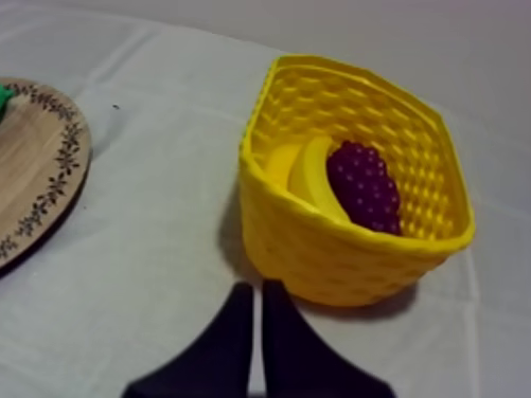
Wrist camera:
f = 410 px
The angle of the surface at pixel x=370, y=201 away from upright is 68 degrees.
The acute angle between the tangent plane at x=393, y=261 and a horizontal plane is 81 degrees.
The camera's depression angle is 44 degrees.
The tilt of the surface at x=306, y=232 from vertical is 8 degrees.
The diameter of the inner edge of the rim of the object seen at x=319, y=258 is 0.218 m.
